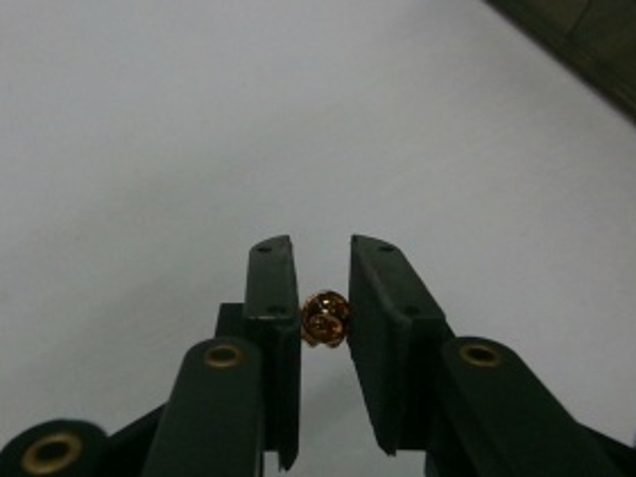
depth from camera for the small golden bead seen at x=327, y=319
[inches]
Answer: Maybe 3.7 in.
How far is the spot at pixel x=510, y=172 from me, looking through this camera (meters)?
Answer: Close to 0.182 m.
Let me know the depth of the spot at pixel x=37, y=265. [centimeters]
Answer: It's roughly 15.5 cm from the lens.
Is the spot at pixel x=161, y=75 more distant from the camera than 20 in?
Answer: Nope.
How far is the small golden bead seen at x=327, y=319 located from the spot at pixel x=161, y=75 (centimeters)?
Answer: Approximately 14.7 cm.
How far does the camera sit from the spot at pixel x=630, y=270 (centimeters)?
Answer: It's 16.6 cm away.
